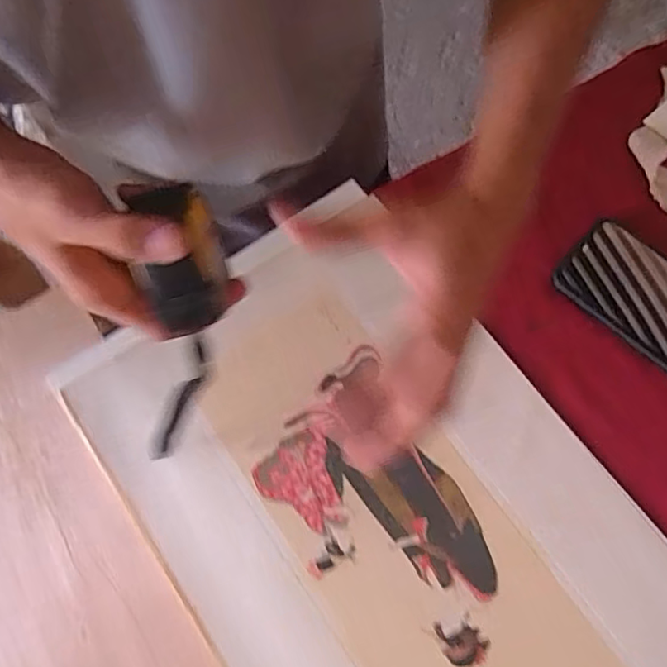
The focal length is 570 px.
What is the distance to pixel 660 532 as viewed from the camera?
39.6 cm

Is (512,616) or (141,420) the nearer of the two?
(512,616)

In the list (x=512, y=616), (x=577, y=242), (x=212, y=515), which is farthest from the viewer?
(x=577, y=242)

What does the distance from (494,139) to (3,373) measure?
421 mm

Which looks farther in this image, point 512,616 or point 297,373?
point 297,373

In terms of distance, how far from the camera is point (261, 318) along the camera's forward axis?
0.478 m

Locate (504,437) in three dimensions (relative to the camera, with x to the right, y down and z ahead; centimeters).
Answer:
(13.3, 8.3, 42.7)

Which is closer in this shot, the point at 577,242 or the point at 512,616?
the point at 512,616

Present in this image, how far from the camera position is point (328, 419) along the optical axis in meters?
0.447

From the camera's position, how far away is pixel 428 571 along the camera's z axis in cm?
40.1

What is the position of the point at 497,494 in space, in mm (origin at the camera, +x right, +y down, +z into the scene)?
(126, 124, 416)

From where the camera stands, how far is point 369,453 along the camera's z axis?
0.435 metres

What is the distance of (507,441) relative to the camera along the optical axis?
16.77 inches

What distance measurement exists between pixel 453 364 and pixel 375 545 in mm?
175

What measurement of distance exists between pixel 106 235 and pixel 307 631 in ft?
0.977

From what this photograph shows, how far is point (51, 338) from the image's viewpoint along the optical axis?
491mm

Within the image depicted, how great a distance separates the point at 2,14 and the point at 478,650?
0.440m

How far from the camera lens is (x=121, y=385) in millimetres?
472

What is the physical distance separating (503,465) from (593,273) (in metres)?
0.182

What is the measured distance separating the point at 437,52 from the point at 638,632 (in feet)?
5.065

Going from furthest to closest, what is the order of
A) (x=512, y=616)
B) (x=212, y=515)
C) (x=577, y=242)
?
(x=577, y=242), (x=212, y=515), (x=512, y=616)

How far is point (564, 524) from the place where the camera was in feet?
1.323

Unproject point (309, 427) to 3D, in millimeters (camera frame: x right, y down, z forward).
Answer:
(-17, 77, 446)
